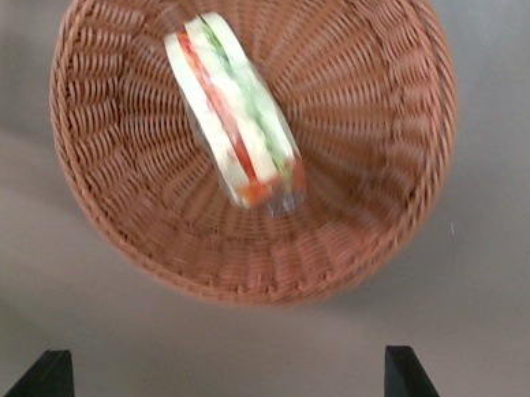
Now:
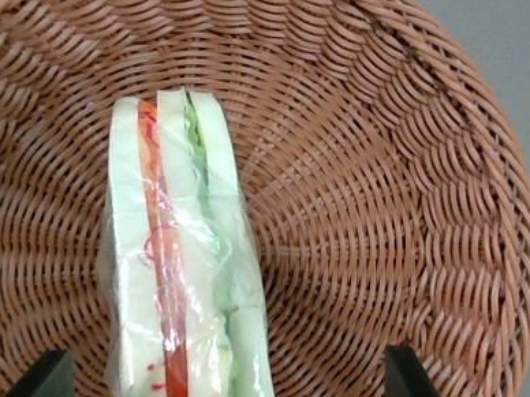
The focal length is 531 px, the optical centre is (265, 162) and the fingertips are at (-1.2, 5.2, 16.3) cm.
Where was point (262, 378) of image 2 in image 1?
[283, 141]
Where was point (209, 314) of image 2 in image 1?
[247, 121]
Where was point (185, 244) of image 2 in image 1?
[226, 96]
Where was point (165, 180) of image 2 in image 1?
[205, 68]
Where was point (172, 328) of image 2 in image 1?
[232, 133]
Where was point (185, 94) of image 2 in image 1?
[201, 21]
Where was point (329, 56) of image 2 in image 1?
out of view
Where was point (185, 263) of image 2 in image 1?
[228, 104]
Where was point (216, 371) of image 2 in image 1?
[258, 144]
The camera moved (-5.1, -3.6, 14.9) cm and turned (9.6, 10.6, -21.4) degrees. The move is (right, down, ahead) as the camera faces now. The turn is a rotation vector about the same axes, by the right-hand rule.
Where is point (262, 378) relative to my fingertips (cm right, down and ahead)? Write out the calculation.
Match in image 1: (283, 141)
Lens distortion: small
With the camera's turn undone = (283, 141) rotated by (-9.6, -10.6, 21.4) degrees = (176, 218)
Shift in y = 218 - 378 = -160 px
Pixels from centre = 218 - 162 = 56 px
Depth = (focal length * move down - pixels from centre * move ahead) / shift = (531 * (-3.6) - 56 * 14.9) / (-160) = (-1911.6 - 834.4) / (-160) = -2746 / (-160) = 17.2 cm
Right of the camera = (x - centre x) * depth / focal length = (262 - 265) * 17.2 / 531 = -0.1 cm
Down from the camera = (y - centre y) * depth / focal length = (378 - 162) * 17.2 / 531 = 7.0 cm
From the fingertips = (right, down, depth) - fingertips = (-0.1, 7.0, 17.2) - (-1.2, 5.2, 16.3) = (1.1, 1.8, 0.9) cm
Between the fingers? no
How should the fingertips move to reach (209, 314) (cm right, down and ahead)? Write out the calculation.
Match in image 1: (247, 121)
Lens distortion: small
With the camera's turn undone = (247, 121) rotated by (-9.6, -10.6, 21.4) degrees = (149, 186)
Shift in y = 186 - 314 = -128 px
Pixels from centre = 186 - 162 = 24 px
Depth = (focal length * move down - pixels from centre * move ahead) / shift = (531 * (-3.6) - 24 * 14.9) / (-128) = (-1911.6 - 357.6) / (-128) = -2269.2 / (-128) = 17.7 cm
Right of the camera = (x - centre x) * depth / focal length = (209 - 265) * 17.7 / 531 = -1.9 cm
Down from the camera = (y - centre y) * depth / focal length = (314 - 162) * 17.7 / 531 = 5.1 cm
From the fingertips = (right, down, depth) - fingertips = (-1.9, 5.1, 17.7) - (-1.2, 5.2, 16.3) = (-0.7, -0.1, 1.4) cm
Between the fingers? maybe
